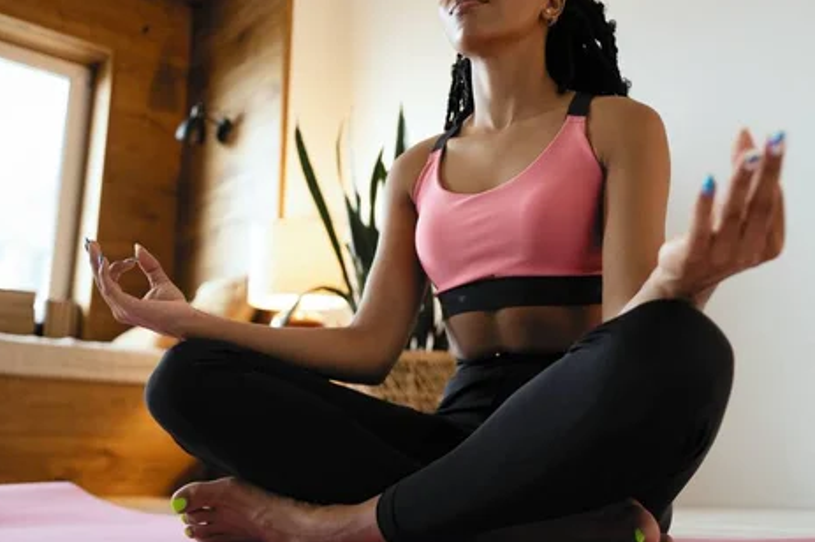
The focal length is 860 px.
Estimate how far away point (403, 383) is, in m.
2.133
